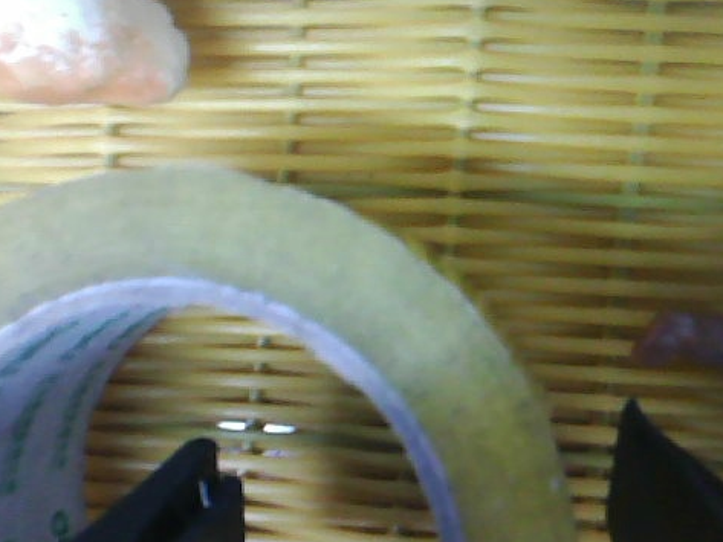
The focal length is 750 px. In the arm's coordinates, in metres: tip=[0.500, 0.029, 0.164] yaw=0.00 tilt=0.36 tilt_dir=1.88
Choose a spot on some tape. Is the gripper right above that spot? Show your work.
Tape: pixel (38, 296)
Going straight down, the gripper lands at: (425, 489)
Offset right in the image: about -0.050 m
Offset up in the image: about 0.032 m
Image right, in the arm's axes = (cos(yaw), sin(yaw)) = (cos(0.00), sin(0.00)) = (1.000, 0.000)
Image up, in the arm's axes = (-sin(yaw), cos(yaw)) = (0.000, 1.000)
Move = offset right * image right + offset up * image up = -0.050 * (1.000, 0.000) + 0.032 * (0.000, 1.000) = (-0.050, 0.032) m
Goal = tip + move = (0.500, 0.029) + (-0.050, 0.032) = (0.450, 0.061) m
Distance to move = sqrt((-0.050)^2 + 0.032^2) = 0.059 m
Lined up (within 0.02 m)? 0.059 >= 0.02, so no
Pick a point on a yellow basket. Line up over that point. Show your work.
Yellow basket: pixel (569, 110)
Going straight down, the gripper lands at: (425, 489)
Offset right in the image: about 0.026 m
Offset up in the image: about 0.063 m
Image right, in the arm's axes = (cos(yaw), sin(yaw)) = (cos(0.00), sin(0.00)) = (1.000, 0.000)
Image up, in the arm's axes = (-sin(yaw), cos(yaw)) = (0.000, 1.000)
Move = offset right * image right + offset up * image up = 0.026 * (1.000, 0.000) + 0.063 * (0.000, 1.000) = (0.026, 0.063) m
Goal = tip + move = (0.500, 0.029) + (0.026, 0.063) = (0.526, 0.092) m
Distance to move = sqrt(0.026^2 + 0.063^2) = 0.068 m
Lined up to begin with (within 0.02 m)? 0.068 >= 0.02, so no
